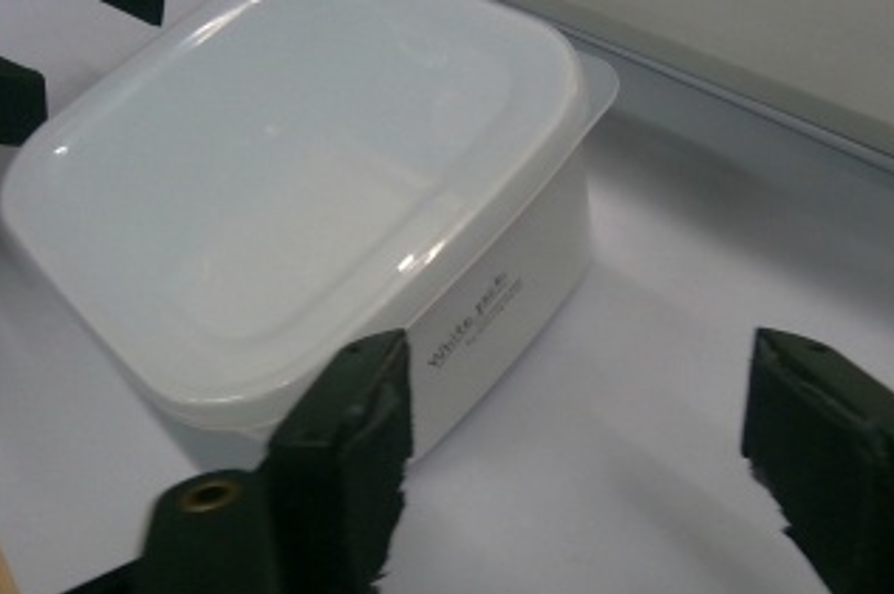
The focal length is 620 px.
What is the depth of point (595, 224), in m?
0.19
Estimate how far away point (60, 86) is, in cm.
29.2
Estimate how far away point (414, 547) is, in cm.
15.2
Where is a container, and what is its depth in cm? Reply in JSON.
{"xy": [301, 190], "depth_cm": 13.3}
